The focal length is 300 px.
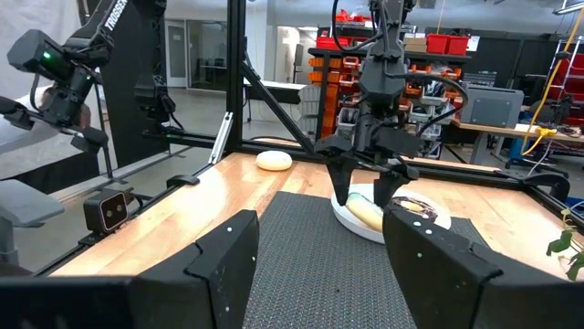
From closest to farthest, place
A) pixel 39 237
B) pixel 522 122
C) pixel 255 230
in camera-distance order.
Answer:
pixel 255 230, pixel 39 237, pixel 522 122

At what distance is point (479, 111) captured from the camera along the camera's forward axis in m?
2.054

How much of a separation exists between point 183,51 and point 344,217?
15.870 feet

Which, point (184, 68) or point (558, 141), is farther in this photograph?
point (184, 68)

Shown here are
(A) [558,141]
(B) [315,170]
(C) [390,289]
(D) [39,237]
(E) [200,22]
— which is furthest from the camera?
(E) [200,22]

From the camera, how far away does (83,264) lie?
1.146ft

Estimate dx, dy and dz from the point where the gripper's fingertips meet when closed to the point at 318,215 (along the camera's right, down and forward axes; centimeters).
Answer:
(3.2, 6.3, 39.6)

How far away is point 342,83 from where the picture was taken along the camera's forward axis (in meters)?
2.629

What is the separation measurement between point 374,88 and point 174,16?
4.930 meters

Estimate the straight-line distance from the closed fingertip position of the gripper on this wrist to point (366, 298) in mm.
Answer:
266

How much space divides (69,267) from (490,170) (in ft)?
2.896

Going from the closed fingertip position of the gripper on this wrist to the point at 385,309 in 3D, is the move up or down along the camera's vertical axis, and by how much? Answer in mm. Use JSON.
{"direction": "down", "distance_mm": 134}

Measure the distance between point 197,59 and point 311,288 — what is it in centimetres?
484.6

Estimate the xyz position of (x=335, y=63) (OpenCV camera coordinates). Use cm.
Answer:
(37.8, -92.1, 265.6)

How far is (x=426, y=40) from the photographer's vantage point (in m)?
2.289

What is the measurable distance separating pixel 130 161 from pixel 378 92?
2.663m

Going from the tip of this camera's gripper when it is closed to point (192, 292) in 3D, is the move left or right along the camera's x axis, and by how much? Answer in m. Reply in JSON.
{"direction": "left", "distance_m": 0.028}

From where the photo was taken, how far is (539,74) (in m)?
3.444

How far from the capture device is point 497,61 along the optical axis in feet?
11.514

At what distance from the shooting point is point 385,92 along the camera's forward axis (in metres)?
0.408

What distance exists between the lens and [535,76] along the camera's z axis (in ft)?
11.067

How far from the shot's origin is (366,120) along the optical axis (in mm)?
472

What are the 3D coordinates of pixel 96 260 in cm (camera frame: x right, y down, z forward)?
(-23.7, 11.3, 35.6)

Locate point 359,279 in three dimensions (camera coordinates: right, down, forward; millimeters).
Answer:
(80, 136, 360)

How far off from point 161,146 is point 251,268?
3.137 meters

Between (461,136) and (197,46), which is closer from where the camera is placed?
(461,136)

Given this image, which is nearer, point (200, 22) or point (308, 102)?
point (308, 102)
